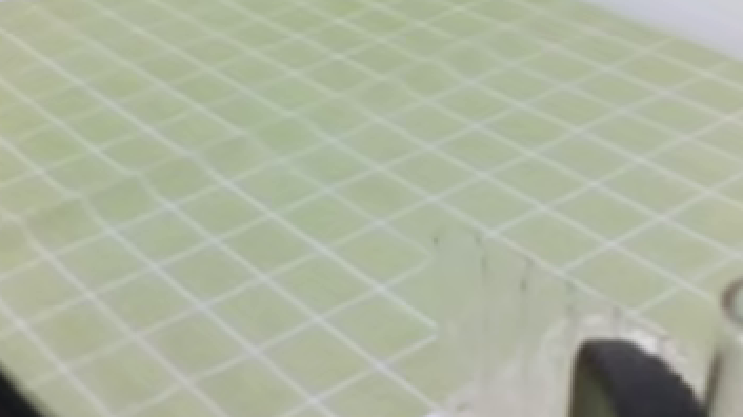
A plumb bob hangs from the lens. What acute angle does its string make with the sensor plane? ~30°
